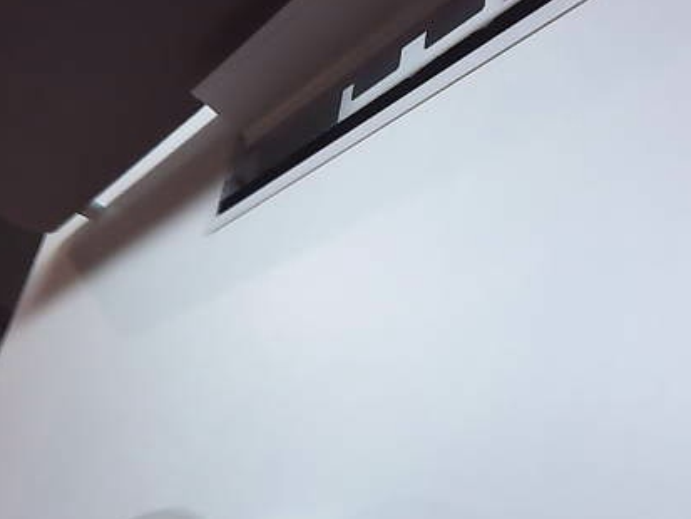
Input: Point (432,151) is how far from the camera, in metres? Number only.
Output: 0.427
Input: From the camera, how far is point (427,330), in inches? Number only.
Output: 14.2
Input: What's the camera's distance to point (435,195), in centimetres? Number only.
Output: 40.6
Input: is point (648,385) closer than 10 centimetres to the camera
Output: No.
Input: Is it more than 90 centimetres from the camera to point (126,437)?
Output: No.
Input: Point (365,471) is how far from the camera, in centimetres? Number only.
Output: 34.9
